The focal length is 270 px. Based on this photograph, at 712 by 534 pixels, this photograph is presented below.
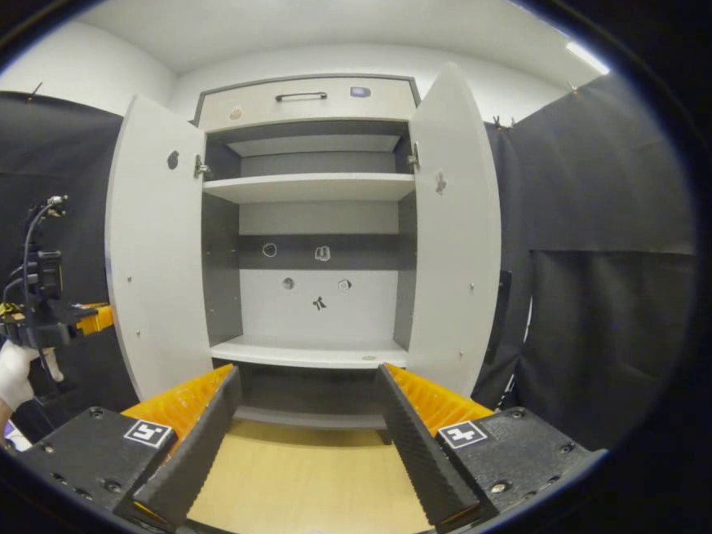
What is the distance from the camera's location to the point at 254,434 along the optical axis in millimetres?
629

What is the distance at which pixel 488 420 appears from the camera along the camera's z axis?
75 millimetres

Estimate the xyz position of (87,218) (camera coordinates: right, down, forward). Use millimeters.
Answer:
(-1193, -265, 689)

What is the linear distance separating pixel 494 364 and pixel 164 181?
58.49 inches

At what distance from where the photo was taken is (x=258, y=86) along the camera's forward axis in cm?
45.1

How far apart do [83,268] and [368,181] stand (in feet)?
4.15

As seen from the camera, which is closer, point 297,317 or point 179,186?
point 179,186

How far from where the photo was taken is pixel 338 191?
630 millimetres

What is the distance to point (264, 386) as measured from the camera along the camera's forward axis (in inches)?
28.95

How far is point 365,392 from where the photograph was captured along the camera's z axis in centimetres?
75.2

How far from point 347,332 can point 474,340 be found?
62.0cm

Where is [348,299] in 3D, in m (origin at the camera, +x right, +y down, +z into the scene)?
(-0.022, 0.122, 0.857)

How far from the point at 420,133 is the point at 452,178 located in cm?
17.3

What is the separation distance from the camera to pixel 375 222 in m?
0.83

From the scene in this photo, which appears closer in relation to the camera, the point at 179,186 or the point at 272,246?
the point at 179,186

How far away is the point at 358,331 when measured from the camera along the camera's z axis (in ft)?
2.84

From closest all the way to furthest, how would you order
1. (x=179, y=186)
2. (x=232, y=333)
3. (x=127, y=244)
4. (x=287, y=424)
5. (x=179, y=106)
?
(x=127, y=244) → (x=179, y=186) → (x=287, y=424) → (x=232, y=333) → (x=179, y=106)

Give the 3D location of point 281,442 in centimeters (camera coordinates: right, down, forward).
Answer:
(-19.7, 62.1, 61.6)

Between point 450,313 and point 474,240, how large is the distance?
134mm

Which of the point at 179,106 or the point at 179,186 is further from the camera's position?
the point at 179,106

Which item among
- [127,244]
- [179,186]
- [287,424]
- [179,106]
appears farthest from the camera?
[179,106]

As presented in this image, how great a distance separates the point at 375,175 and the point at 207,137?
405 mm

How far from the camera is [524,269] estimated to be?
3.513 ft
